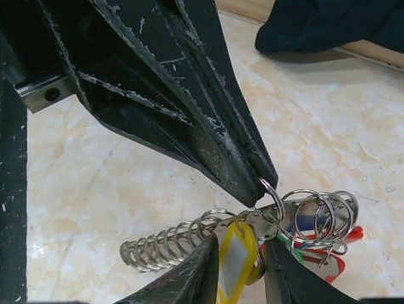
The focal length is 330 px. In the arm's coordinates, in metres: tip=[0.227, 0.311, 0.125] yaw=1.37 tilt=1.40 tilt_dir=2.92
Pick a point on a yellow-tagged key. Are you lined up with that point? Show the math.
Yellow-tagged key: at (232, 266)
Where the gripper would land if lowered vertically: (243, 243)
Offset right in the picture ~ -0.004 m
Offset up in the picture ~ -0.009 m
Picture right, in the arm's axes = (cos(yaw), sin(yaw)) = (cos(1.37), sin(1.37)) = (0.199, 0.980)
Picture up, in the arm's axes = (-sin(yaw), cos(yaw)) = (-0.980, 0.199)
Move = offset right * picture right + offset up * picture up = -0.004 * (0.199, 0.980) + (-0.009) * (-0.980, 0.199) = (0.008, -0.006) m
New position = tip + move = (0.227, 0.311) + (0.008, -0.006) = (0.235, 0.305) m
Length of the move = sqrt(0.008**2 + (-0.006)**2) = 0.010 m
Lined up (within 0.02 m)? 0.010 < 0.02, so yes
